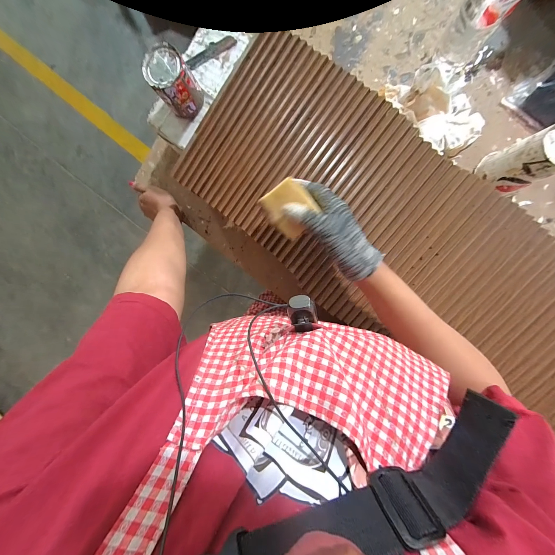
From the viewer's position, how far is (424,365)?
0.761 ft

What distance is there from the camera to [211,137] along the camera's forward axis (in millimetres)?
416

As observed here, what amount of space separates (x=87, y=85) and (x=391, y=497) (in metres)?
2.406

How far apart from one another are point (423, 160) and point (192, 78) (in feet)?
1.280

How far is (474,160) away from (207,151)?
1.624 ft

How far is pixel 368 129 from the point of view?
37.9 centimetres

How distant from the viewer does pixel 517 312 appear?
1.188 ft

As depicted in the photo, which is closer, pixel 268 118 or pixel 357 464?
pixel 357 464

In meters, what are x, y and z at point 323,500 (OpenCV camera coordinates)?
(0.028, 0.136, 0.145)

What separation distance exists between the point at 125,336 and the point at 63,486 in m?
0.117

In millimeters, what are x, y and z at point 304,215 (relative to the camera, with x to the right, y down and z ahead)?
(32, -75, 287)

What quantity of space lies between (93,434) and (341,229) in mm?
290

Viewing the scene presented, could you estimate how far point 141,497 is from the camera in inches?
5.30

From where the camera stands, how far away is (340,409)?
169mm

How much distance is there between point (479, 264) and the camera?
36.4cm

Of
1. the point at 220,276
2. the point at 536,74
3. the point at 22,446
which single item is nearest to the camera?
the point at 22,446

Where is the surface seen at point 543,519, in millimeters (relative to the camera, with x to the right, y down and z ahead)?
(170, 155, 153)

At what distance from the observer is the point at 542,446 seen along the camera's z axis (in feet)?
0.713

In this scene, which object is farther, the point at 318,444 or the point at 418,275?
the point at 418,275

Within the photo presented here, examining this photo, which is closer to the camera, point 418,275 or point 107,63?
point 418,275

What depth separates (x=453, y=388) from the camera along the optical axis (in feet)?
0.940

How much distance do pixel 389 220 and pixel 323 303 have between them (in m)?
0.168

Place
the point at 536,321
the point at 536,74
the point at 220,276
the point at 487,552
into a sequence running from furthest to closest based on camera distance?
the point at 220,276
the point at 536,74
the point at 536,321
the point at 487,552
